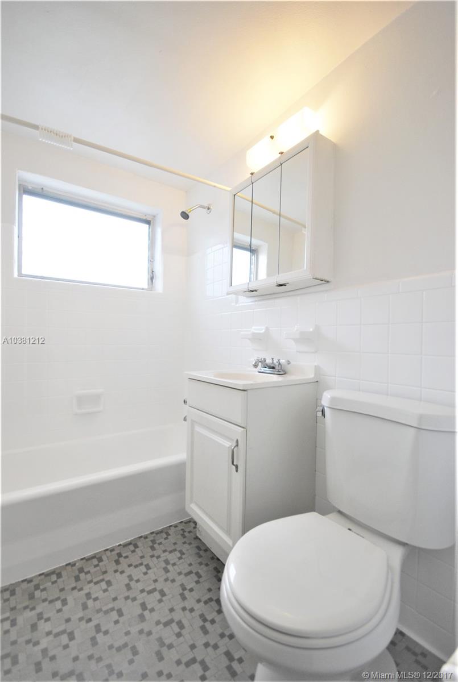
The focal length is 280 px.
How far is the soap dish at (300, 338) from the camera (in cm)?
134.0
